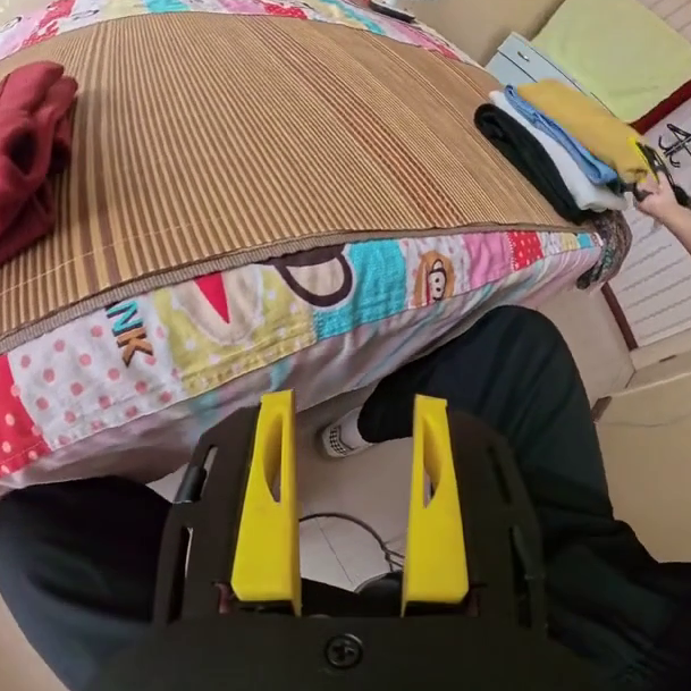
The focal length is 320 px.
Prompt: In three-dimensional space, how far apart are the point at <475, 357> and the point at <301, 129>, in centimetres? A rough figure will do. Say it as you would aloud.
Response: thirty-seven centimetres

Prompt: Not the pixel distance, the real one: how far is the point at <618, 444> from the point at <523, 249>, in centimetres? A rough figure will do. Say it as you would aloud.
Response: one hundred ten centimetres

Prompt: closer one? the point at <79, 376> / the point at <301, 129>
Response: the point at <79, 376>

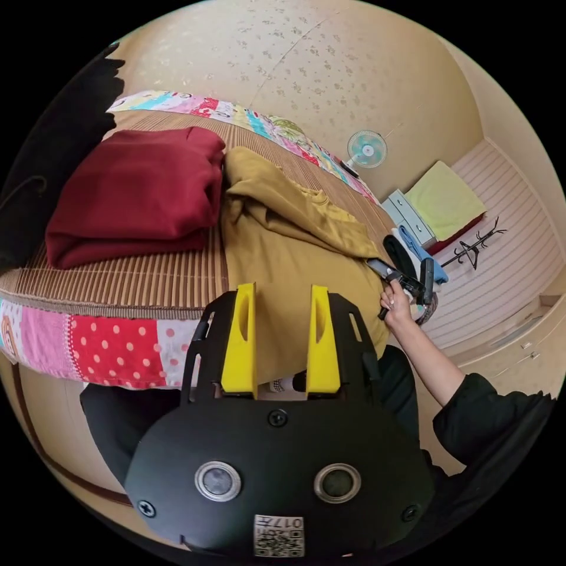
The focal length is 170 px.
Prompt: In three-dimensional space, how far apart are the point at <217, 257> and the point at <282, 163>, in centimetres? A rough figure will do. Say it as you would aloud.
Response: fifty-four centimetres

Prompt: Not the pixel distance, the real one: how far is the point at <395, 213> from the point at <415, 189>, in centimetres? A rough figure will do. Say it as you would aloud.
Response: fifty-one centimetres

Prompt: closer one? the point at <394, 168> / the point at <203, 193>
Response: the point at <203, 193>

